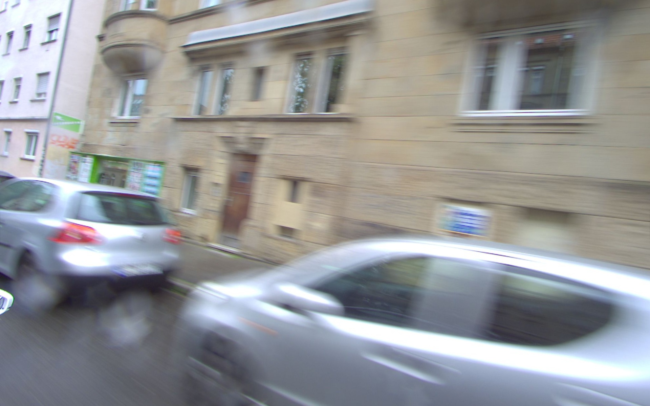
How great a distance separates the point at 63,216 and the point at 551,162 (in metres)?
6.69

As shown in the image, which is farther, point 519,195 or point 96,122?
point 96,122

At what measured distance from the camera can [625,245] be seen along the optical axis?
15.3 feet

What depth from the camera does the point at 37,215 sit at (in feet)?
13.1

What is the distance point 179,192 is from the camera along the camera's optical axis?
31.7ft

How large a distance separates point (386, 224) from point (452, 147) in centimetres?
179

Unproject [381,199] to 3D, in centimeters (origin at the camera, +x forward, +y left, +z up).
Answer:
(654, -108, 24)

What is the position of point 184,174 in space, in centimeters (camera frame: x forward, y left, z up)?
(971, 413, 107)

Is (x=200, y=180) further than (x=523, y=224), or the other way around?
(x=200, y=180)

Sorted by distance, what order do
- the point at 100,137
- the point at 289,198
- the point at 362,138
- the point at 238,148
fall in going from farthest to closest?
the point at 100,137, the point at 238,148, the point at 289,198, the point at 362,138

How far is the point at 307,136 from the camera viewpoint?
7.43 meters

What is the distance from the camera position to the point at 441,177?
6.00 metres

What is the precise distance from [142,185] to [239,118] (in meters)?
4.24

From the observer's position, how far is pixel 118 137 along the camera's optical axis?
38.8ft

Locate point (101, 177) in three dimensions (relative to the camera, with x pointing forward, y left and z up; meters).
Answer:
(12.42, 8.35, 1.26)

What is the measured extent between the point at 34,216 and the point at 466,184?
20.3 ft

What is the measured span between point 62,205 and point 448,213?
5632mm

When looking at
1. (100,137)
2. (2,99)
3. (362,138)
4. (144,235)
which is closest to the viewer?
(144,235)

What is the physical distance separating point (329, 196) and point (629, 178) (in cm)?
478

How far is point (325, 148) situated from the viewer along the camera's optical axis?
23.5ft

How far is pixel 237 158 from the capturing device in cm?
886

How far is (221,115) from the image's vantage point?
29.0ft
